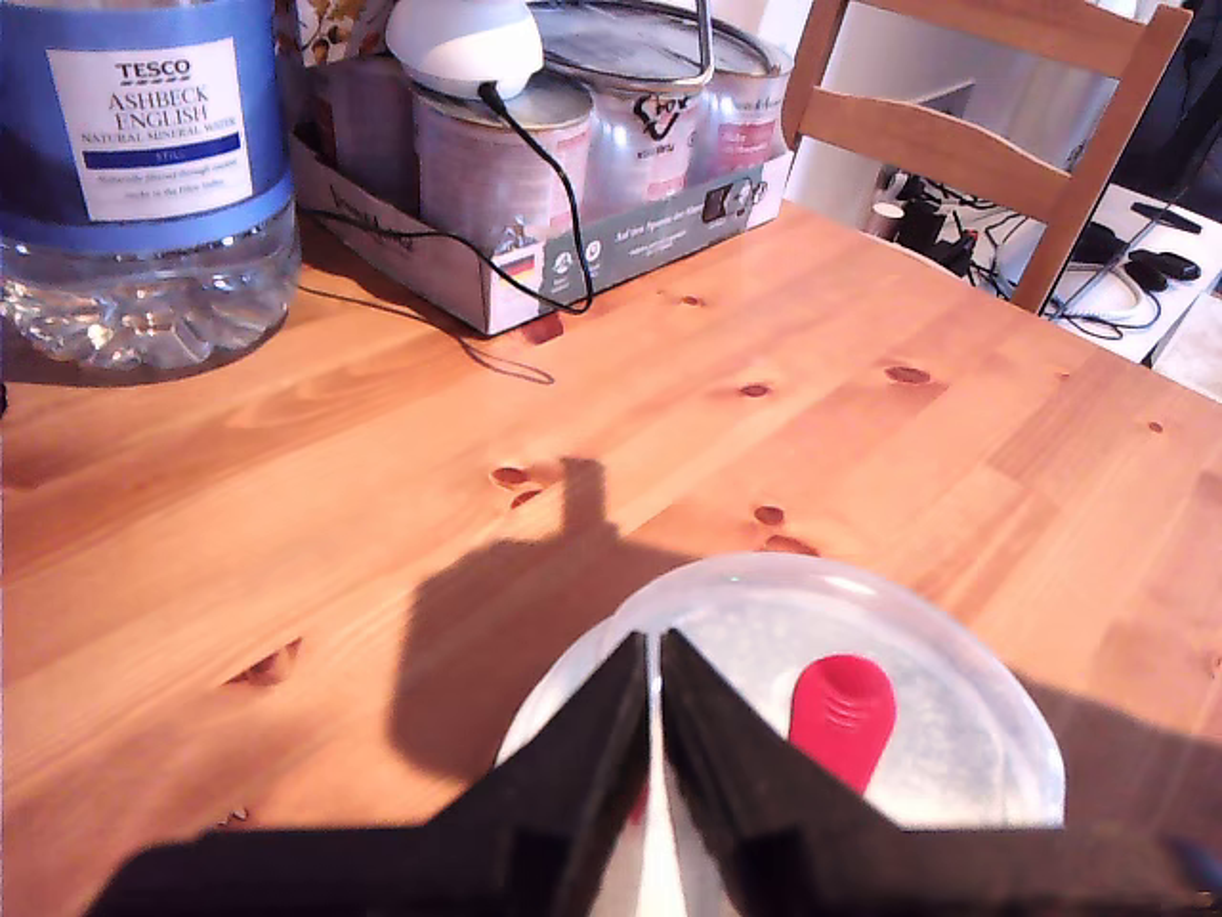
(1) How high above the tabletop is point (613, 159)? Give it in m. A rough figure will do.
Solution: About 0.09 m
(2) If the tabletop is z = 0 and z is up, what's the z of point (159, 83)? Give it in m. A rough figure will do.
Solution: About 0.15 m
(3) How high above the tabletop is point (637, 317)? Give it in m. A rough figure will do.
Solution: About 0.00 m
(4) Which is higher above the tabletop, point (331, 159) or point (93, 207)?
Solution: Point (93, 207)
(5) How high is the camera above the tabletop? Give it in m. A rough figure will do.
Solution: About 0.29 m
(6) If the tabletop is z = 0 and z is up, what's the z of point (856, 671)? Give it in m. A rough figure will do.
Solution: About 0.09 m
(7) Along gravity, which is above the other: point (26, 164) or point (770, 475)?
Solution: Point (26, 164)
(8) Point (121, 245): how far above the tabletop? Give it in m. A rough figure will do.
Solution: About 0.08 m
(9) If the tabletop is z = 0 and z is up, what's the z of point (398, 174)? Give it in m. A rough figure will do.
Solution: About 0.07 m
